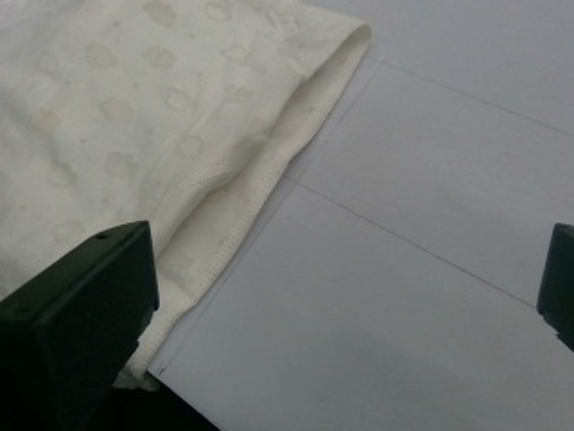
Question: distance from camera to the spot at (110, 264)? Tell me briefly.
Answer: Maybe 3.0 inches.

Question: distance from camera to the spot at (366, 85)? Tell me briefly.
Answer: Maybe 8.6 inches.

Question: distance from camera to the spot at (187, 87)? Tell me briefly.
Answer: Maybe 8.8 inches.

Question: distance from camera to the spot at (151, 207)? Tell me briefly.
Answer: Maybe 7.5 inches.

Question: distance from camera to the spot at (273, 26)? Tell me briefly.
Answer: Maybe 9.5 inches.

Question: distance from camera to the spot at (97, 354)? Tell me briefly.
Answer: Maybe 2.8 inches.

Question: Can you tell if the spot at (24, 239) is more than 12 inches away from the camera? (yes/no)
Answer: no

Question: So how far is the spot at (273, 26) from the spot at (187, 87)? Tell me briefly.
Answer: 2.7 inches

